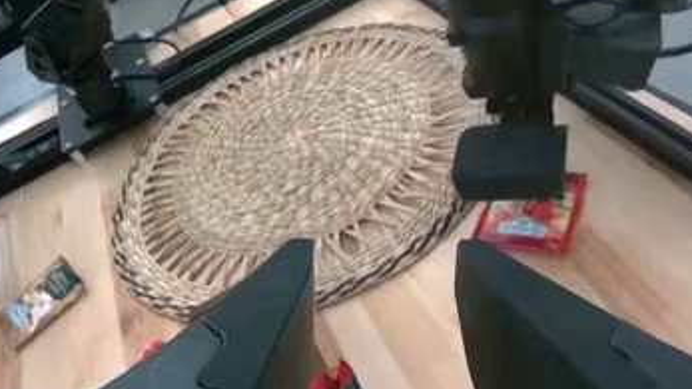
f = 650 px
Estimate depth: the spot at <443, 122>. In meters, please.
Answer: roughly 0.547 m
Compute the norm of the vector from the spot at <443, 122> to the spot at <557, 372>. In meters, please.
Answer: roughly 0.485 m
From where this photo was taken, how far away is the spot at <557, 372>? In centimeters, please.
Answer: roughly 7.2 cm
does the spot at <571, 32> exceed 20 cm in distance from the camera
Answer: yep
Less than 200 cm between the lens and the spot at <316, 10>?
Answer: yep
